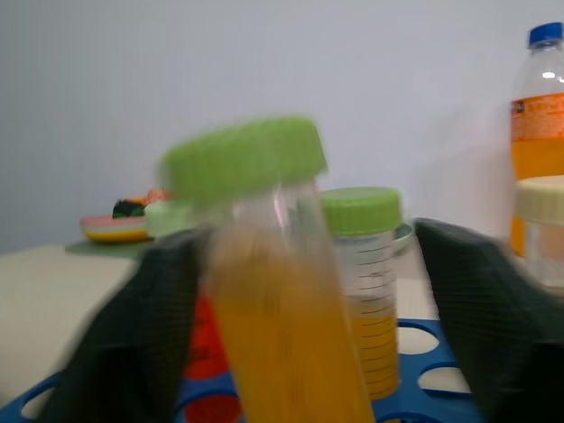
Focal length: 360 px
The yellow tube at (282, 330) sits 0.085 m from the camera.
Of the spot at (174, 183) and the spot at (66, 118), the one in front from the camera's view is the spot at (174, 183).
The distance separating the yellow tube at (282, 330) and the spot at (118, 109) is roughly 0.806 m.
